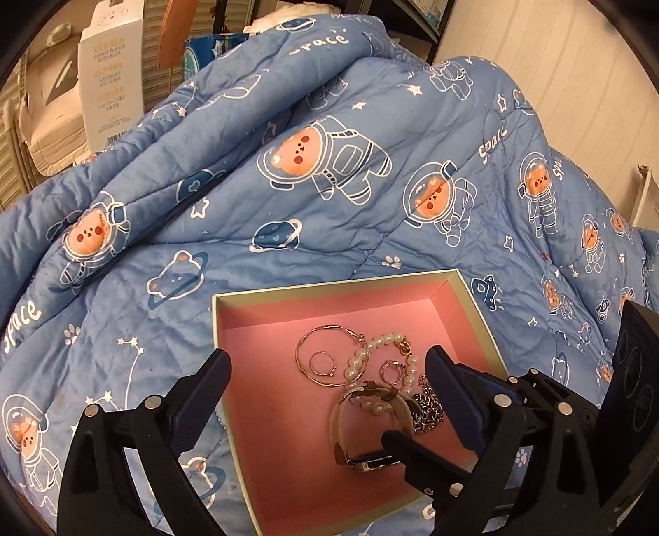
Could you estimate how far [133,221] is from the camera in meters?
0.156

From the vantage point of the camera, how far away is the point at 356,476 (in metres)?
0.133

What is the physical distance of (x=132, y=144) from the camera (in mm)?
166

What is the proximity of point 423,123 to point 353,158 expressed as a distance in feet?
0.259

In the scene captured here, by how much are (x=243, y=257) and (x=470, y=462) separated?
27.3 cm

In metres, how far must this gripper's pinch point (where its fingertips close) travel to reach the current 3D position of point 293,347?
0.059

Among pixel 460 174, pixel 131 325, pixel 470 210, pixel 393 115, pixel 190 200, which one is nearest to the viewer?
pixel 131 325

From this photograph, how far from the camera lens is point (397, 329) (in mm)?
211

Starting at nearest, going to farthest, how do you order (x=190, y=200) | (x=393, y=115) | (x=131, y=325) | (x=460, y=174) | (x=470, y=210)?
(x=131, y=325)
(x=393, y=115)
(x=190, y=200)
(x=460, y=174)
(x=470, y=210)

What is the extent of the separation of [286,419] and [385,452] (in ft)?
0.227

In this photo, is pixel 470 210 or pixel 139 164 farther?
pixel 470 210

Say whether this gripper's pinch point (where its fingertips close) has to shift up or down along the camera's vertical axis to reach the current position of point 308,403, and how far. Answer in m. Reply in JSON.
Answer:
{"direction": "down", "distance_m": 0.052}

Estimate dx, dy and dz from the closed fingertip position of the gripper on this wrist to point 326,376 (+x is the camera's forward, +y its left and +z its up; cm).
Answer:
(4.3, 0.2, -3.7)

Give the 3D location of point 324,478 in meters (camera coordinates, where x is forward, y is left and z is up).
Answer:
(0.129, 0.003, -0.133)

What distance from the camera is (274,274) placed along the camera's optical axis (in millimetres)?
216

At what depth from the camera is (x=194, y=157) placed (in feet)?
0.558

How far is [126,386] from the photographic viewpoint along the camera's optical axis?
12.2 centimetres

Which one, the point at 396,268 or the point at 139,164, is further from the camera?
the point at 396,268

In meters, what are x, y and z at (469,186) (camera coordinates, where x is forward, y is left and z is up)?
(0.243, -0.160, 0.104)

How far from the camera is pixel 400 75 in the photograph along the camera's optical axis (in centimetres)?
20.1

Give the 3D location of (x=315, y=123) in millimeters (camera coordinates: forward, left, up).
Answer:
(194, 12, 137)

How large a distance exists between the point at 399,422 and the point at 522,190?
331mm

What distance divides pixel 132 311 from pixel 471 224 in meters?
0.362

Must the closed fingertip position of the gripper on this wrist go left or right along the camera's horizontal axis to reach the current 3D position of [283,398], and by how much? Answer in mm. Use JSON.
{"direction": "left", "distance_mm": 31}

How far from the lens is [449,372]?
86 mm

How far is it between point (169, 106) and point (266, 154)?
157mm

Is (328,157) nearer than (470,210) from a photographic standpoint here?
Yes
